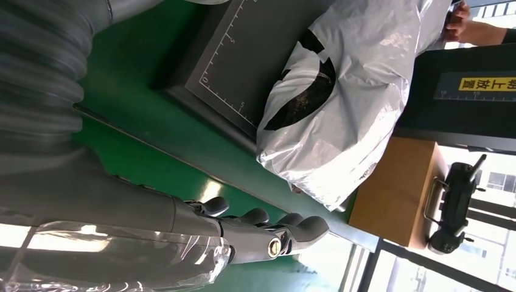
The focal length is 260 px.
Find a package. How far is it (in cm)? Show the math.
Location: (339, 95)
Edges: (290, 56), (401, 110)
Size in the image = √((401 − 290)² + (110 − 56)²) = 123 px
True size ≈ 11.9 cm
Distance from the camera = focal length × true size / size in the image = 260 × 11.9 / 123 = 25.2 cm
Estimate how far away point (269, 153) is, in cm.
21.7
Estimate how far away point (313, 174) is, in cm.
23.5
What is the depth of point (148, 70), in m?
0.21
